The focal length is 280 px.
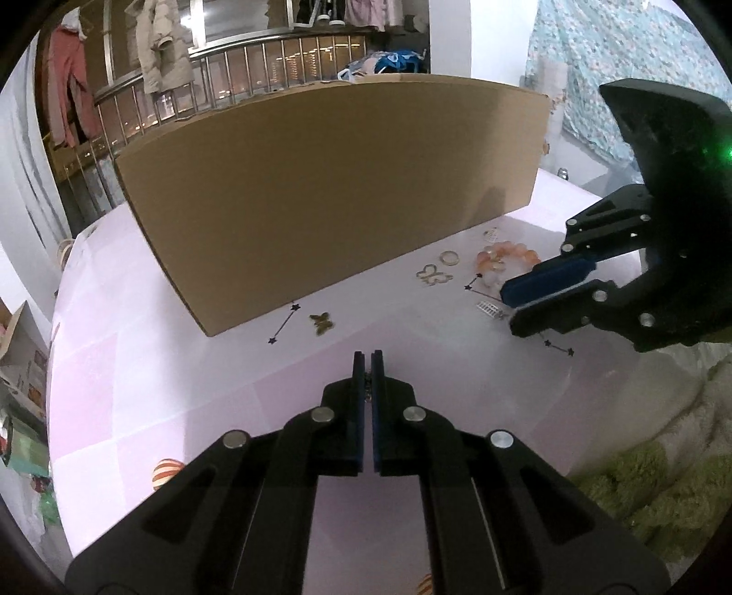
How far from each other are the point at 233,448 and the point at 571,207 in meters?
0.359

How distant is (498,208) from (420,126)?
12.4 cm

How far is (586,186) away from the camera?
3.865ft

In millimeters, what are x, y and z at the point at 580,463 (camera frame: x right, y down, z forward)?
(103, 83, 86)

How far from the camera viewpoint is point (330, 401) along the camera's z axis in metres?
0.091

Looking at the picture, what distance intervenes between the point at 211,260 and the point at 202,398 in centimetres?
7.2

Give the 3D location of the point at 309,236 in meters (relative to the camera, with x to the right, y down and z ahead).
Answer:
(-0.030, -0.029, 0.143)

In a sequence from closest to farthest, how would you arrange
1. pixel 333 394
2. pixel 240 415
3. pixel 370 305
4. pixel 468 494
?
pixel 468 494
pixel 333 394
pixel 240 415
pixel 370 305

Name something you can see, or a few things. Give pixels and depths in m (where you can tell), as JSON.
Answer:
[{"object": "butterfly charm", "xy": [321, 321], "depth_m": 0.156}, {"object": "tall cardboard box", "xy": [330, 192], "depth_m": 0.132}, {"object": "short star chain", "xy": [284, 325]}, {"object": "small metal charm", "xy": [367, 387]}, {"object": "pink table", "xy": [183, 366], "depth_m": 0.135}, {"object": "silver clip", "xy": [488, 309], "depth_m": 0.156}]

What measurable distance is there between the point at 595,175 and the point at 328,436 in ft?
5.940

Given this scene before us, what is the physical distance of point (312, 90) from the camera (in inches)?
3.64

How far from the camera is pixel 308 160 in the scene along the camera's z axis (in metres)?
0.115

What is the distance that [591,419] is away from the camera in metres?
0.101

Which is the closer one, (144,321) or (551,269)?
(551,269)

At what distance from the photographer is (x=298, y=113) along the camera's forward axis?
0.319 feet

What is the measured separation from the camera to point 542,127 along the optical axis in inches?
7.01

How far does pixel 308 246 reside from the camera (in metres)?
0.147

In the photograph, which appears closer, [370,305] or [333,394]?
[333,394]
